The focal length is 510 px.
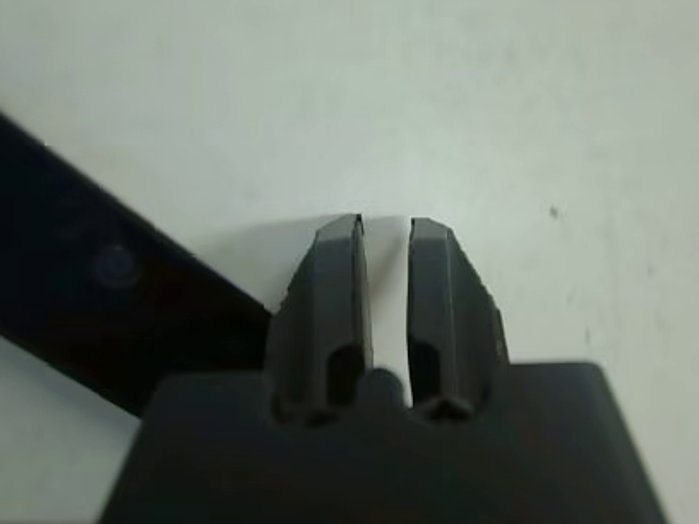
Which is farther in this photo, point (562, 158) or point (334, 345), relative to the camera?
point (562, 158)

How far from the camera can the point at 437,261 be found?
3.62 inches

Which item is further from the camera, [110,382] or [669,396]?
[669,396]

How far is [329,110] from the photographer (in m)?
0.113

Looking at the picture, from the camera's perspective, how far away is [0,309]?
93mm

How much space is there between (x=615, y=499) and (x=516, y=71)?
0.109 m

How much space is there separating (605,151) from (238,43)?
10.1cm

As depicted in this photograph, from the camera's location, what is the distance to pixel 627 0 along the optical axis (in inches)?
5.31

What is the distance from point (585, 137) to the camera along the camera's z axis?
136mm

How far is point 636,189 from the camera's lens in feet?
0.471

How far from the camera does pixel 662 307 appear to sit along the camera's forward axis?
0.501 ft

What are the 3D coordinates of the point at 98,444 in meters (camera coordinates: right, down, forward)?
(-0.050, 0.037, 0.107)

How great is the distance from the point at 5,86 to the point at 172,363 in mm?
58

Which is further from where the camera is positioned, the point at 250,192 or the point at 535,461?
the point at 250,192

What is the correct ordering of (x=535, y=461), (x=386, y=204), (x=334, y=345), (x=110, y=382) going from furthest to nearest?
(x=386, y=204) > (x=110, y=382) > (x=334, y=345) > (x=535, y=461)

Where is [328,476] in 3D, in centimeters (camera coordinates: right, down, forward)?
(-0.2, 2.1, 5.1)

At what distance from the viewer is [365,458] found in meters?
0.052

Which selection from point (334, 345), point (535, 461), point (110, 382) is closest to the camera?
point (535, 461)

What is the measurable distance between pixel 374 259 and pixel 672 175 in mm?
100

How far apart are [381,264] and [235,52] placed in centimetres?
5.5

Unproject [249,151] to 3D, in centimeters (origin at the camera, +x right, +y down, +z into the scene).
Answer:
(-2.1, -2.3, 10.9)

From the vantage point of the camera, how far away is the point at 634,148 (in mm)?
141

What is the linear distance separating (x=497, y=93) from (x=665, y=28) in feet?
0.203
